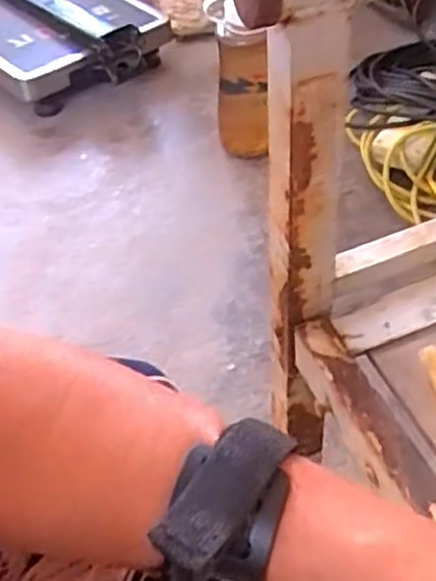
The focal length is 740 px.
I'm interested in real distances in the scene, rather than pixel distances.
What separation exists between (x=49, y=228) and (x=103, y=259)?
0.294 ft

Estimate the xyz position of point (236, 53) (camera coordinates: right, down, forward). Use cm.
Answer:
(2.5, -33.7, 101.9)

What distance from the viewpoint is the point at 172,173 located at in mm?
1082

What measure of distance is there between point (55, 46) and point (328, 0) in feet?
3.13

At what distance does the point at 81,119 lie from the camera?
117.4cm

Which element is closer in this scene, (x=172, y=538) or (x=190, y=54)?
(x=172, y=538)

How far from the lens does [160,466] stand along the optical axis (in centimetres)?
26.4

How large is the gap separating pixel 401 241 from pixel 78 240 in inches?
25.42

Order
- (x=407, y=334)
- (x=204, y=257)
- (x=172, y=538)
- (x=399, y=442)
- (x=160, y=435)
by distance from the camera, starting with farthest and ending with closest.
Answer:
(x=204, y=257), (x=407, y=334), (x=399, y=442), (x=160, y=435), (x=172, y=538)

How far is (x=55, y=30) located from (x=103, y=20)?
84 millimetres

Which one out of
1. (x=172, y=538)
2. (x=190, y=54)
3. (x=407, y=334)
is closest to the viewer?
(x=172, y=538)

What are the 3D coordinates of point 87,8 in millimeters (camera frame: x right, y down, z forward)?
(-222, -478, 1218)

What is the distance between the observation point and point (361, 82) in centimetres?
118.0

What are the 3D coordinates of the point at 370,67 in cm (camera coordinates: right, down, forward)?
(26.1, -38.2, 122.1)

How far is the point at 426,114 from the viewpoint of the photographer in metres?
1.08

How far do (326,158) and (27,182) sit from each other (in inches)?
31.97

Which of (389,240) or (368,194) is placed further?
(368,194)

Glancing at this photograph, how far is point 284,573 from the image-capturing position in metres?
0.25

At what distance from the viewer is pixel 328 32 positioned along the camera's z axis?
320 millimetres

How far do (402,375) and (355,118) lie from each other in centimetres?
78.2

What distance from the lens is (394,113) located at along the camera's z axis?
1.10 meters

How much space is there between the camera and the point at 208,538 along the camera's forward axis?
238mm

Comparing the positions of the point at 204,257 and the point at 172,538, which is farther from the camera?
the point at 204,257
